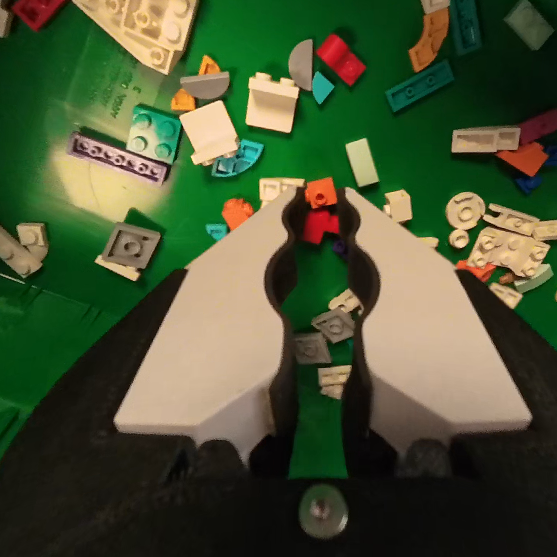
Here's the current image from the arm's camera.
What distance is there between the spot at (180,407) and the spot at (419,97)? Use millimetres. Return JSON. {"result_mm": 123}
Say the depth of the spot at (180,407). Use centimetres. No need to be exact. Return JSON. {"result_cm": 7}
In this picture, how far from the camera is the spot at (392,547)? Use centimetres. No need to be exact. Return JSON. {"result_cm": 5}
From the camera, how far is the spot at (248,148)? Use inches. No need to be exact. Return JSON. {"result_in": 6}
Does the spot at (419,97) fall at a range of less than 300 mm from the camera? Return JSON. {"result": true}
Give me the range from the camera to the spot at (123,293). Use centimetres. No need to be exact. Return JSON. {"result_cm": 18}
